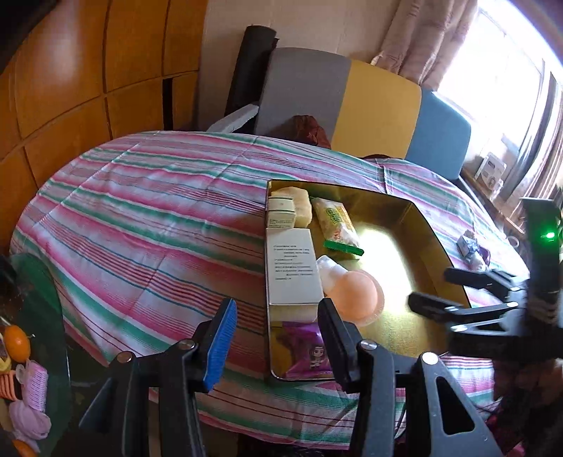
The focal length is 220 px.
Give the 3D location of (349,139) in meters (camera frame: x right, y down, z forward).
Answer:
(0.345, -0.501, 0.898)

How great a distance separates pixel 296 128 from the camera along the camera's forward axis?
884mm

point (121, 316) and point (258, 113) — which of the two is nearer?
point (121, 316)

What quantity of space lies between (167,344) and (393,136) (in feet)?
3.681

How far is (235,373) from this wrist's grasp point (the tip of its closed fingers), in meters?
0.110

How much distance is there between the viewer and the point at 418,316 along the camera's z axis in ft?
0.802

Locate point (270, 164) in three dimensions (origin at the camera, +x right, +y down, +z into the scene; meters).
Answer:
(-0.013, -0.178, 0.455)

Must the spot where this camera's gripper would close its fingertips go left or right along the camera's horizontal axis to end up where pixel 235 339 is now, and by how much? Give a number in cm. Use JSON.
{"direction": "left", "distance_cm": 4.2}

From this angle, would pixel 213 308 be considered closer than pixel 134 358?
No

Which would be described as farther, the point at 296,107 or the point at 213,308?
the point at 296,107

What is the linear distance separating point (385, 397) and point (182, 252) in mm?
273

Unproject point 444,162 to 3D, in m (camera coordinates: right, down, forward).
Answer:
(0.878, -0.433, 0.821)

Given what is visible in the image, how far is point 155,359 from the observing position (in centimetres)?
6.8

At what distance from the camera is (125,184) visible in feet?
1.156

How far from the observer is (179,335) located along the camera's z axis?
0.640 ft

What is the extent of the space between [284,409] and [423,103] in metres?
1.231

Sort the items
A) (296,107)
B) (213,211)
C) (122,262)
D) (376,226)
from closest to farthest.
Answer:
(122,262) → (213,211) → (376,226) → (296,107)

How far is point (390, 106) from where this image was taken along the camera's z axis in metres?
0.757

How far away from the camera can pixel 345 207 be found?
36.2 centimetres

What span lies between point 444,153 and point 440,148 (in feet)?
0.121

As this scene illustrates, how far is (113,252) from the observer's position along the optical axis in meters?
0.246

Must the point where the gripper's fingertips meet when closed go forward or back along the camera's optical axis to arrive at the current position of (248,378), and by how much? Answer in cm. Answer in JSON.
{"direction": "forward", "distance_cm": 4.8}

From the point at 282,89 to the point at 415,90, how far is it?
0.665 m

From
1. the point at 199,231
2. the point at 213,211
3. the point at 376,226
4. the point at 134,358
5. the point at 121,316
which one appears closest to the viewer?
the point at 134,358

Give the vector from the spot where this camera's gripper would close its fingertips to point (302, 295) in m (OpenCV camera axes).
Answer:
(0.023, 0.010, 0.057)

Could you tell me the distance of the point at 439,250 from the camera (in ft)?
0.898

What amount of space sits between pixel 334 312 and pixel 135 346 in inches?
8.08
